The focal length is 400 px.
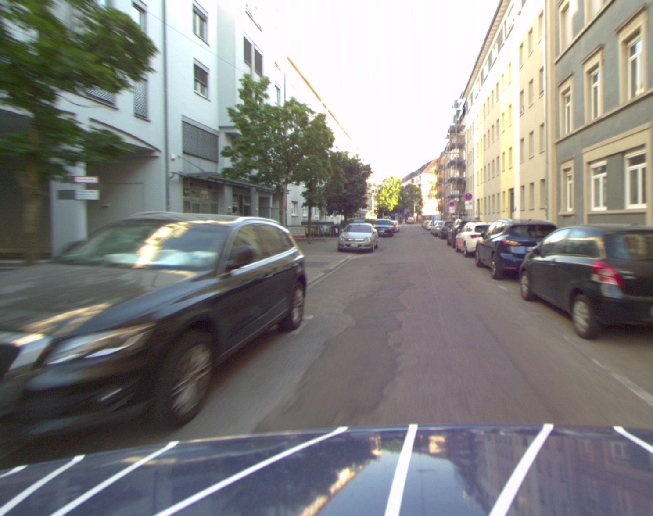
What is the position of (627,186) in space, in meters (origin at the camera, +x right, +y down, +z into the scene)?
(9.23, -2.15, 10.49)

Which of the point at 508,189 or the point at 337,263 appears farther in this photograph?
the point at 508,189

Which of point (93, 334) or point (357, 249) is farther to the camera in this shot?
point (357, 249)

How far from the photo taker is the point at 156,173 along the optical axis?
18.2 meters

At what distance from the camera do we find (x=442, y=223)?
30.5m

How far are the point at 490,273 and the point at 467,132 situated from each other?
37388 millimetres

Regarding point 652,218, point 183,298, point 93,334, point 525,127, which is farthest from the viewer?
point 525,127

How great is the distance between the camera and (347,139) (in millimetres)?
64034

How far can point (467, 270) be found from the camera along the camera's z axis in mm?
11364

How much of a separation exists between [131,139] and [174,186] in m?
2.90

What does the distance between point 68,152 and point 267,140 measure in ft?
32.5

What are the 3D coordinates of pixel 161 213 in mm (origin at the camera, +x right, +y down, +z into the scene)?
(-6508, -1906, 18332)

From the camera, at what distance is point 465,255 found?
50.6 ft

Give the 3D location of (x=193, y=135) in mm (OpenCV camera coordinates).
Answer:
(-6045, -5912, 20495)

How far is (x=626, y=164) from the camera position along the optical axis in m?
10.5

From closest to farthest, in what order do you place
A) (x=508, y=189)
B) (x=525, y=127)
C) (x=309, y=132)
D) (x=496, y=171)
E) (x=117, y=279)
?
(x=117, y=279) < (x=309, y=132) < (x=525, y=127) < (x=508, y=189) < (x=496, y=171)

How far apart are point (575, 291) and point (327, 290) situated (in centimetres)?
646

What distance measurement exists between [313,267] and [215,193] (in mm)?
10711

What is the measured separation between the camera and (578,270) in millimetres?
4698

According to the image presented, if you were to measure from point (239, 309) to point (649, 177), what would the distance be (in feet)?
35.8

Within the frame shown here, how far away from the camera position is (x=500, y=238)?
9.22 metres

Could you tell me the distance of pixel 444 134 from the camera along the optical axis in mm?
50038

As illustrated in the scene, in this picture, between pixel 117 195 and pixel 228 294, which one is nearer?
pixel 228 294
